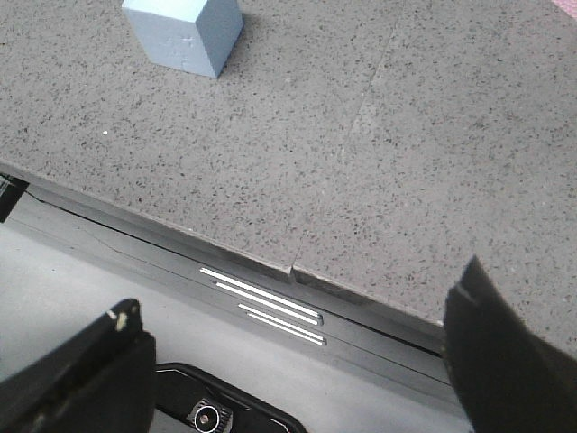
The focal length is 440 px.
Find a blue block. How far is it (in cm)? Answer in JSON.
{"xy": [182, 31], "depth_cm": 31.5}
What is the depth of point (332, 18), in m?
0.37
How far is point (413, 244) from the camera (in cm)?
28.8
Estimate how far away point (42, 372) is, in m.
0.08
